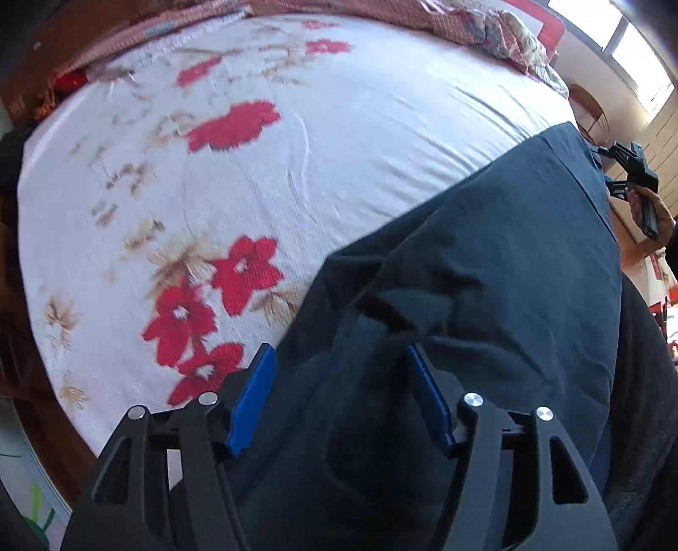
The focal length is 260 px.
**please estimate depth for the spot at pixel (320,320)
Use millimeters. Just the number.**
138

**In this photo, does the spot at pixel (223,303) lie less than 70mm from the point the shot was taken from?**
No.

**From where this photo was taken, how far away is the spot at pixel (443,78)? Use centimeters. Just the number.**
31.8

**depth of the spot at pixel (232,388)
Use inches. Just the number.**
3.2

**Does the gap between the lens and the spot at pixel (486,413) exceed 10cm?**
No.

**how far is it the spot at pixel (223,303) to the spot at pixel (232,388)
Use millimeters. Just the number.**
92

